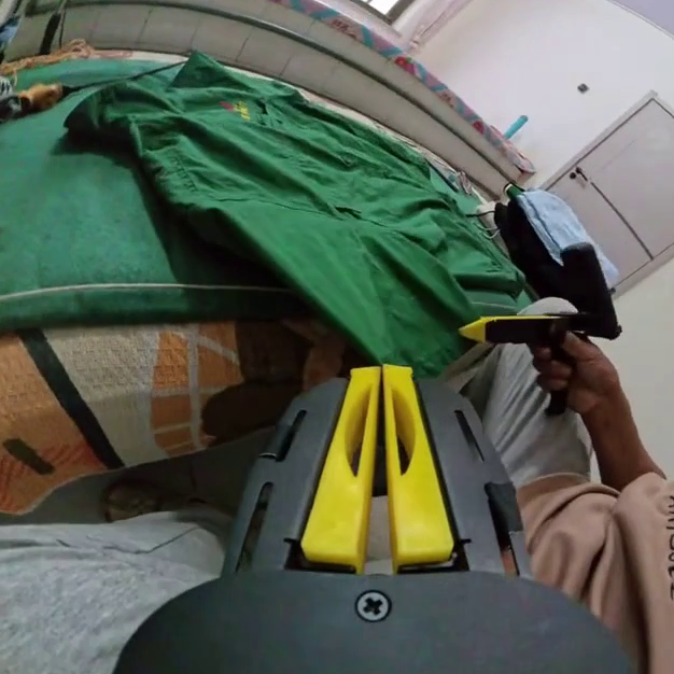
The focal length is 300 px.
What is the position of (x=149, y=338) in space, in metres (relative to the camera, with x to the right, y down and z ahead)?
(-0.147, -0.002, 0.215)

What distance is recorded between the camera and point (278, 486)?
0.240 ft

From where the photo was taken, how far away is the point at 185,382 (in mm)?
237

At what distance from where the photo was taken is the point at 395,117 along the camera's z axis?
63.47 inches

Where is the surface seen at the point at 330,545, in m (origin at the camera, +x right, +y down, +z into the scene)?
(-0.003, 0.047, 0.059)

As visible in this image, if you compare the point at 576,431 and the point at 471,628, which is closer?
the point at 471,628

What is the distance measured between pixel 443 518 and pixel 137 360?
23.7 cm

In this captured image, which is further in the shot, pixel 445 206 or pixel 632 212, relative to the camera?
pixel 632 212

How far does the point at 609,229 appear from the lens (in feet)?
6.001

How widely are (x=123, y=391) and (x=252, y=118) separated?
525 mm

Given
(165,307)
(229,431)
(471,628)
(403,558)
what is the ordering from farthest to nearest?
(229,431), (165,307), (403,558), (471,628)

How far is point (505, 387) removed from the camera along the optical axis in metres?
0.432

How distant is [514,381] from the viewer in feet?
1.376

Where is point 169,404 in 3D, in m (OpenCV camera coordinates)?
(-0.144, 0.053, 0.235)

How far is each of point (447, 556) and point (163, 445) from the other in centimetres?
29.0

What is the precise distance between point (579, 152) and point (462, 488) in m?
3.311

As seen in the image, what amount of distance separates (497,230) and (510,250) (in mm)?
96

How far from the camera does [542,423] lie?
33.4 centimetres

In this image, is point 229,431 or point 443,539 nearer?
point 443,539

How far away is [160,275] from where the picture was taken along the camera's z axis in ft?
0.734

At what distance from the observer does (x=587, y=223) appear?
6.452ft

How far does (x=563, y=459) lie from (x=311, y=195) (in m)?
0.482

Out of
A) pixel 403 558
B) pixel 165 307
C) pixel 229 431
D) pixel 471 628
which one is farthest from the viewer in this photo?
pixel 229 431
